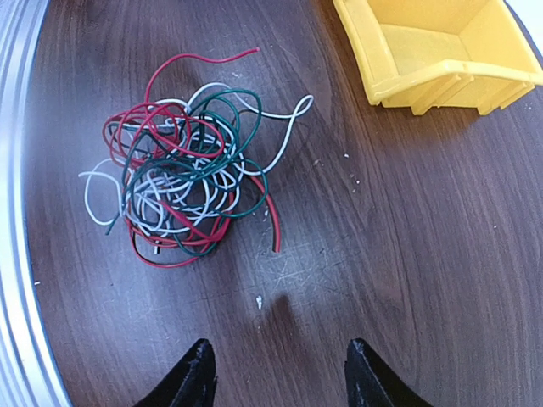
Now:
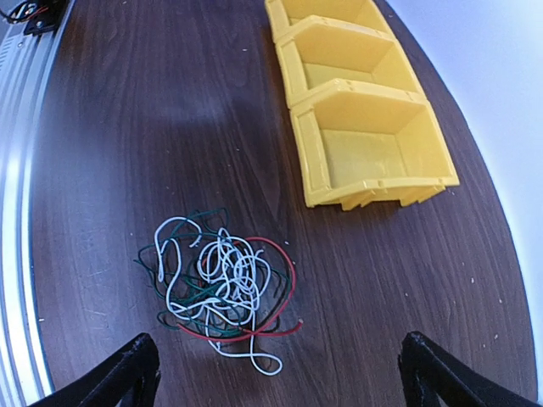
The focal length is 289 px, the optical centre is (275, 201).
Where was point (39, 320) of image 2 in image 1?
[35, 284]
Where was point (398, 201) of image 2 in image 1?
[475, 108]
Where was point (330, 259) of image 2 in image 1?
[404, 176]
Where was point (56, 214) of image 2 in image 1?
[50, 153]
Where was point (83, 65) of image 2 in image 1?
out of view
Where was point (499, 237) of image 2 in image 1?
out of view
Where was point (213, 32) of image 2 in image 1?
out of view
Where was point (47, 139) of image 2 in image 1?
[42, 74]
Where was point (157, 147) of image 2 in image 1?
[168, 54]
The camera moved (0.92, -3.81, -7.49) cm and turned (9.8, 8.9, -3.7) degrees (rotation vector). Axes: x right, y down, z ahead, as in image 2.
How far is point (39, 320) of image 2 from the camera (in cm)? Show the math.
Match in image 1: (35, 284)
Lens distortion: too large to triangulate
Depth by eye ≈ 20.1 cm
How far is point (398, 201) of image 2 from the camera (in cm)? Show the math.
Match in image 1: (475, 108)
Lens distortion: too large to triangulate
Depth by eye ≈ 35.3 cm
